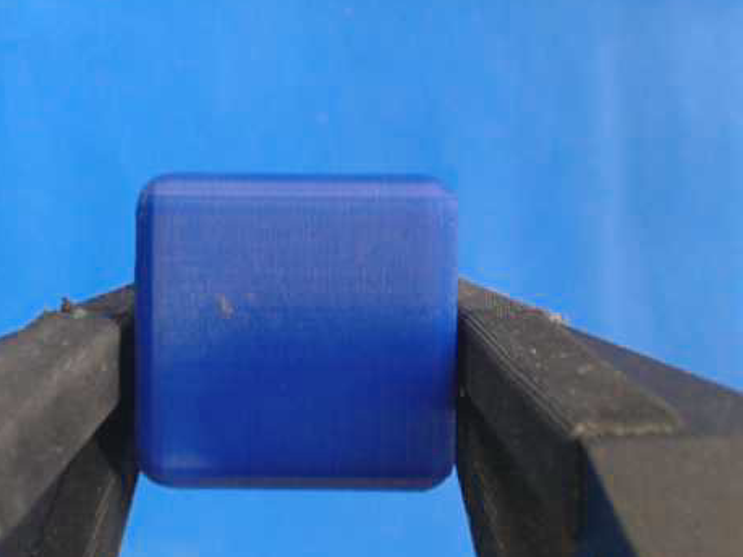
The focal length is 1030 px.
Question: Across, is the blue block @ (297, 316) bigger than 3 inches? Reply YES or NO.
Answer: NO

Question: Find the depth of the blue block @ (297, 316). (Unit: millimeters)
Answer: 135

